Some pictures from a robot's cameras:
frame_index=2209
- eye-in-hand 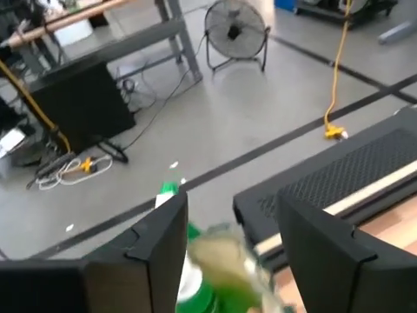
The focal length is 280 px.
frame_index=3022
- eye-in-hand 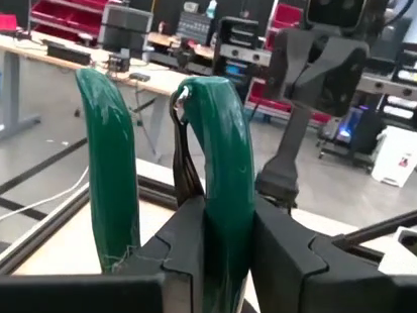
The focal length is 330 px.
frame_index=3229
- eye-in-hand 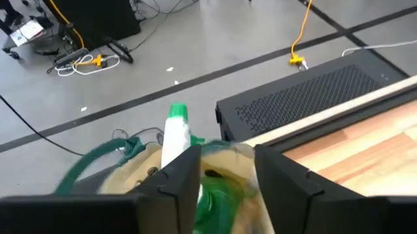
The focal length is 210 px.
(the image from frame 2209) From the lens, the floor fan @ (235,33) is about 2.51 m away.
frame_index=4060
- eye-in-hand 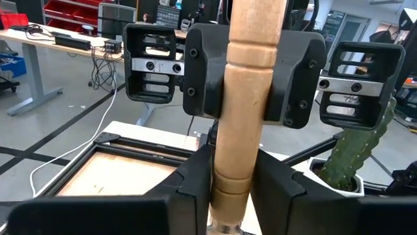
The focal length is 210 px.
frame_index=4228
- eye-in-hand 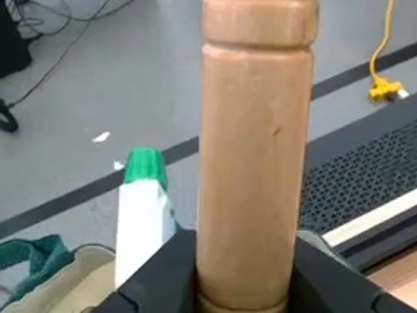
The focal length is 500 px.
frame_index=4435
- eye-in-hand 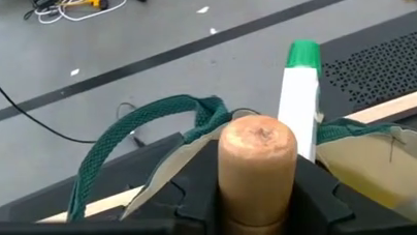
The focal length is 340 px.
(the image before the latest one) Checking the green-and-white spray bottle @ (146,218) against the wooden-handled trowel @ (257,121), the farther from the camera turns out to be the green-and-white spray bottle.
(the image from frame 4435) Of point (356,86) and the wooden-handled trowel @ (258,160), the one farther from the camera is point (356,86).
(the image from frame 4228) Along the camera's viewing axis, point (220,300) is 0.08 m out.
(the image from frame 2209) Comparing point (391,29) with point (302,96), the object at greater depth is point (391,29).
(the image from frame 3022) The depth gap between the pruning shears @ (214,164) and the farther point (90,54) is 2.01 m.
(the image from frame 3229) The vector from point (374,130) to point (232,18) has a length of 2.06 m.
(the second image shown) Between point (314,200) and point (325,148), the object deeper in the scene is point (325,148).
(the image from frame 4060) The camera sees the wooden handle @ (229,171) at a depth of 0.08 m.
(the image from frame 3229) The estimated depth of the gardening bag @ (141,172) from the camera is 0.17 m.
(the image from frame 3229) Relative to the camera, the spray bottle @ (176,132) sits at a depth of 0.16 m.
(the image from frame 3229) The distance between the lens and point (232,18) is 2.10 m.
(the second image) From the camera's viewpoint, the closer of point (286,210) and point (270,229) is point (270,229).
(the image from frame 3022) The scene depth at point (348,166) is 3.94 m.
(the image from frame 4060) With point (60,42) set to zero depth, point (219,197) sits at -1.72 m.
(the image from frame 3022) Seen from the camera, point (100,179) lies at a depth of 0.09 m.
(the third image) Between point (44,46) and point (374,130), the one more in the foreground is point (374,130).
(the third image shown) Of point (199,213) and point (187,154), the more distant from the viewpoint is point (199,213).
